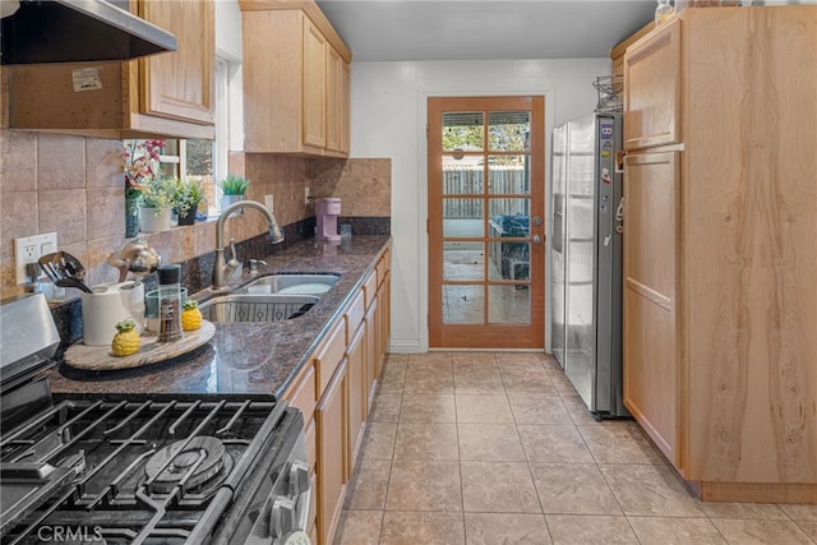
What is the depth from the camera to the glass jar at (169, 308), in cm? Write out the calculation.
Opposite edges: (168, 264), (170, 341)
Actual span across the view ≈ 20.0 cm
Span in pixels = √((170 - 168)² + (341 - 264)²) = 77 px
Focal length ≈ 580 px
Depth = focal length × actual span / span in pixels = 580 × 20.0 / 77 = 150.6 cm
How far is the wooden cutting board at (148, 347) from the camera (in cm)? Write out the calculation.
Opposite edges: (63, 362), (215, 333)
Actual span across the view ≈ 37.4 cm
Span in pixels = √((215 - 63)² + (362 - 333)²) = 155 px
Depth = focal length × actual span / span in pixels = 580 × 37.4 / 155 = 139.9 cm
